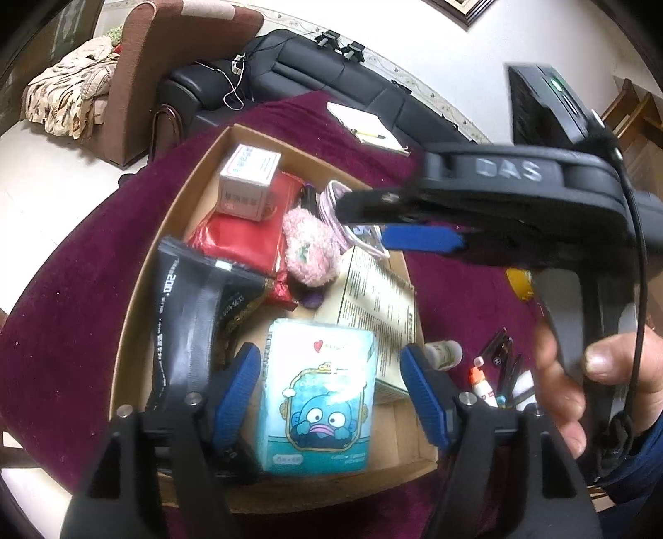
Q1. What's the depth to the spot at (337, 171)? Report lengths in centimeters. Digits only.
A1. 27.0

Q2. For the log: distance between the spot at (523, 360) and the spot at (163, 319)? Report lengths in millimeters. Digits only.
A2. 528

